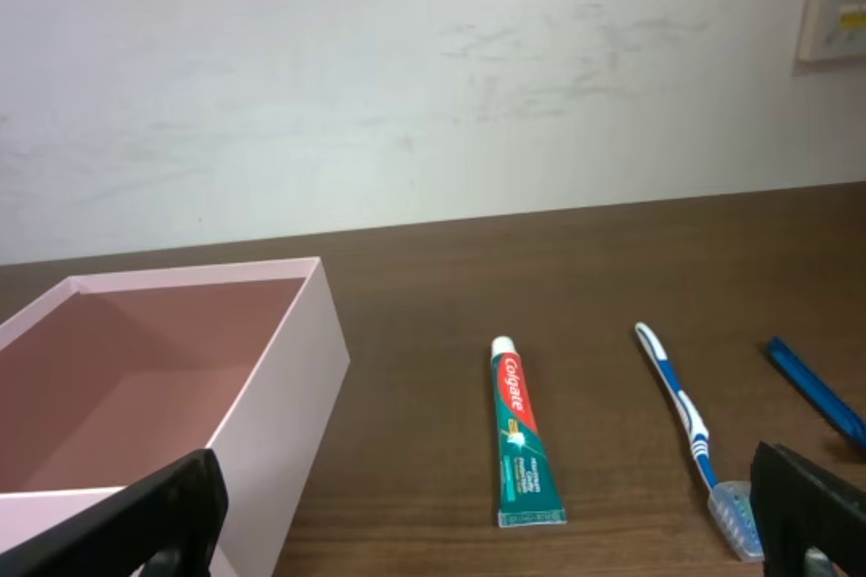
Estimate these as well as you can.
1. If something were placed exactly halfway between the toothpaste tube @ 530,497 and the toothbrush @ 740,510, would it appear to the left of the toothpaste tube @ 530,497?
no
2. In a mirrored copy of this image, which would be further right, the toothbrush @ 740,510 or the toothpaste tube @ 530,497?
the toothpaste tube
